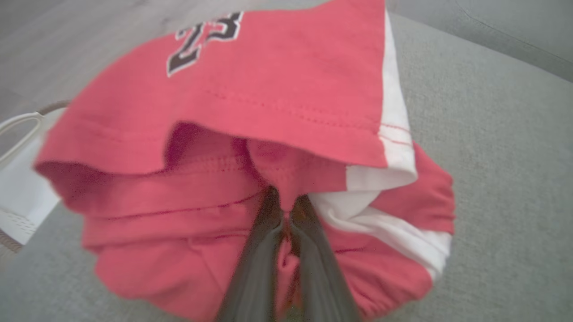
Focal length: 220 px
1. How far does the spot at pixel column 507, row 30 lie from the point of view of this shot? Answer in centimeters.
32.1 centimeters
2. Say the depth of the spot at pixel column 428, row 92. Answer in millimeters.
154 millimeters
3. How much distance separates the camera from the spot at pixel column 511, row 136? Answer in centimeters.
14.0 centimeters
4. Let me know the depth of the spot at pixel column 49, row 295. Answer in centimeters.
9.5 centimeters
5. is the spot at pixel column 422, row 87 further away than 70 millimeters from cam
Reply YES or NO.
YES
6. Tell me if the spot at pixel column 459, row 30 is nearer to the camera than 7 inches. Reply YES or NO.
NO
